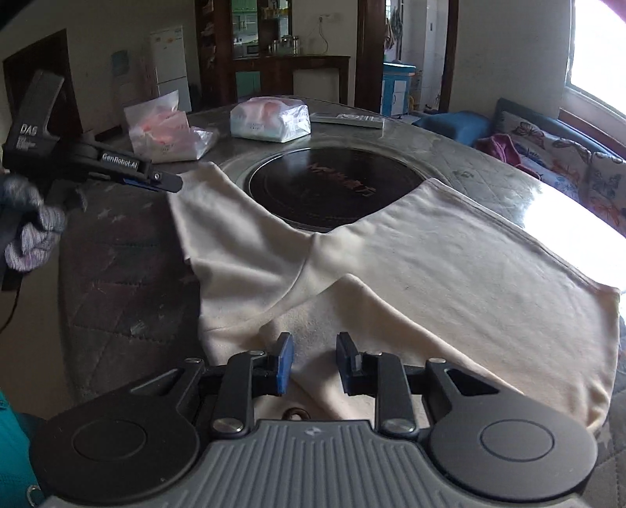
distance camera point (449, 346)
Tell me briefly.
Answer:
Roughly 16.3 centimetres.
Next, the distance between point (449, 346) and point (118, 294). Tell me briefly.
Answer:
Just about 26.0 centimetres.
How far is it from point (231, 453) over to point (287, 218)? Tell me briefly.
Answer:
Somewhere around 26.4 centimetres.
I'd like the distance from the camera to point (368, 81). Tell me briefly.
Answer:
Estimated at 212.6 centimetres.
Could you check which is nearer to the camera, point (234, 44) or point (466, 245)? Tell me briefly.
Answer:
Point (466, 245), it seems.
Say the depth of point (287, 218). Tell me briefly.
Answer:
I'd say 29.5 centimetres.
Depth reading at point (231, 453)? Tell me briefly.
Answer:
Its depth is about 4.7 centimetres.
